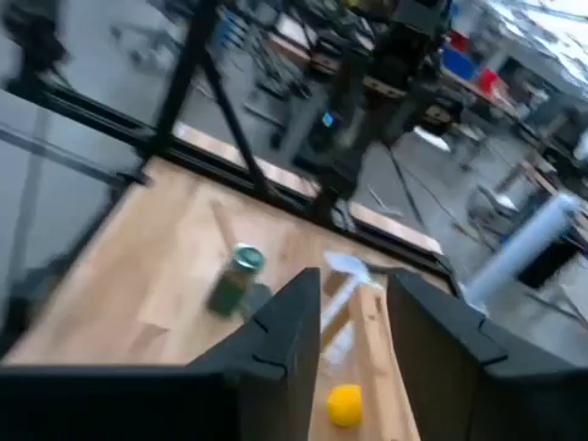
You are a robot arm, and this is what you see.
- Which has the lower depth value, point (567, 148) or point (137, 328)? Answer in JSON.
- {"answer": "point (137, 328)"}
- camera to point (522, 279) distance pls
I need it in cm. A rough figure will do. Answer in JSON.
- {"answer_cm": 314}
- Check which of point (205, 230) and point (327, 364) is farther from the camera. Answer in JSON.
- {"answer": "point (205, 230)"}
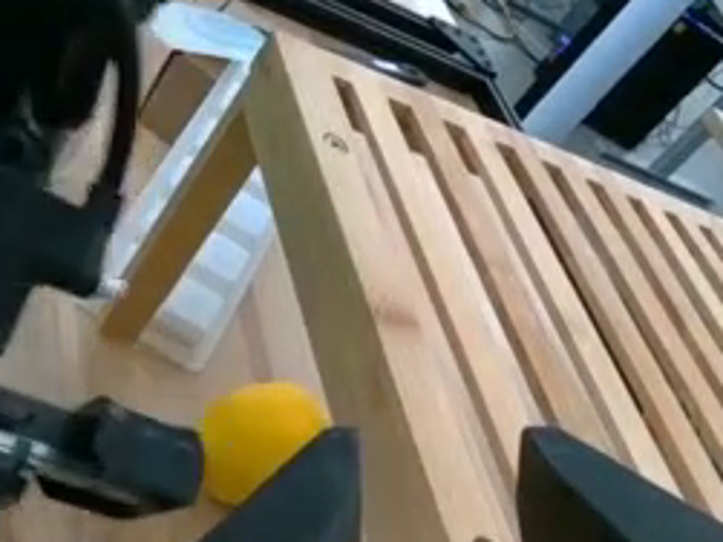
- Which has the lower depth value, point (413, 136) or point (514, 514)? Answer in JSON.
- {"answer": "point (514, 514)"}
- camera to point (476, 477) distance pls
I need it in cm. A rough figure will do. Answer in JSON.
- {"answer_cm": 23}
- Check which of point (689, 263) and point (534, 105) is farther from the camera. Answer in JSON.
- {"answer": "point (534, 105)"}
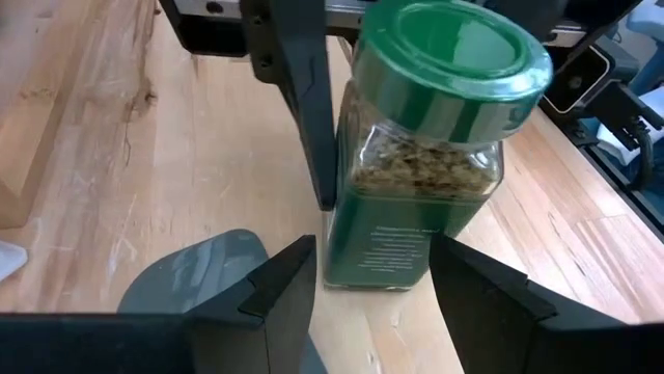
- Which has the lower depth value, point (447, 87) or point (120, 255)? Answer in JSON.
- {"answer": "point (447, 87)"}
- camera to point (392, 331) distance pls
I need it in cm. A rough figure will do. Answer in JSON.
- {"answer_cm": 14}
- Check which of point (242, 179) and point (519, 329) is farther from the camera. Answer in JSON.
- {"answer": "point (242, 179)"}
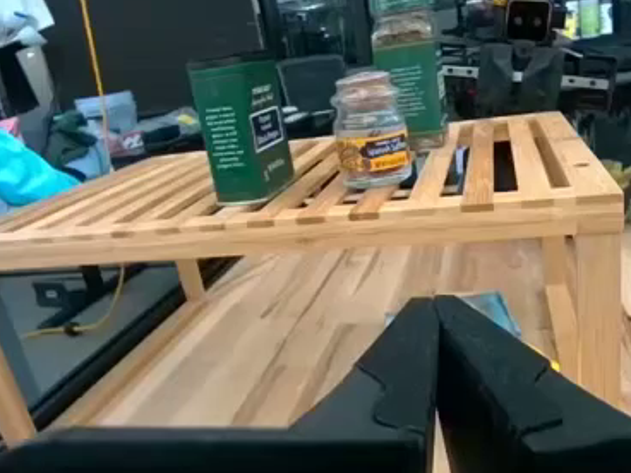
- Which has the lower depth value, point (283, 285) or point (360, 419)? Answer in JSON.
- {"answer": "point (360, 419)"}
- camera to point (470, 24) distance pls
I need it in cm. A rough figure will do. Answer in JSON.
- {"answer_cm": 55}
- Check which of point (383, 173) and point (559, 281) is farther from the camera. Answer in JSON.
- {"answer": "point (559, 281)"}
